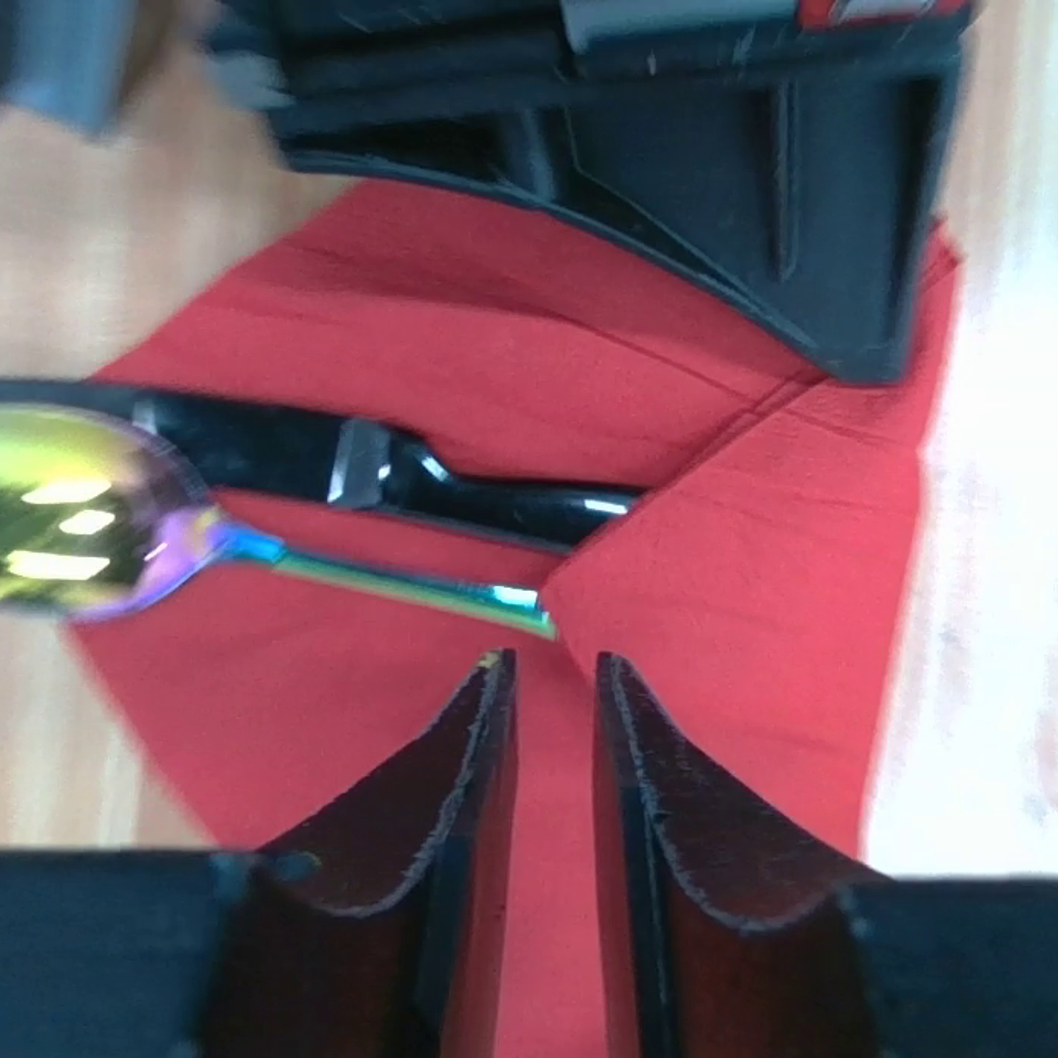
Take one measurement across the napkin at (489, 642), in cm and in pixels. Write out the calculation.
Physical span ≈ 15.6 cm
Edges: (149, 610), (885, 680)
Span in pixels = sqrt((885 - 149)^2 + (680 - 610)^2) = 739 px
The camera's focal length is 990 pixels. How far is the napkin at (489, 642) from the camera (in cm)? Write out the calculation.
Distance = focal length * physical span / span in pixels = 990 * 15.6 / 739 = 20.9 cm
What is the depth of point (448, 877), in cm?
7.1
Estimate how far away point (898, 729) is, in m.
0.21
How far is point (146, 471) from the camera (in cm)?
19.5
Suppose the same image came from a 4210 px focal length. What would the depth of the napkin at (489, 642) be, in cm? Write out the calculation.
Distance = focal length * physical span / span in pixels = 4210 * 15.6 / 739 = 88.9 cm
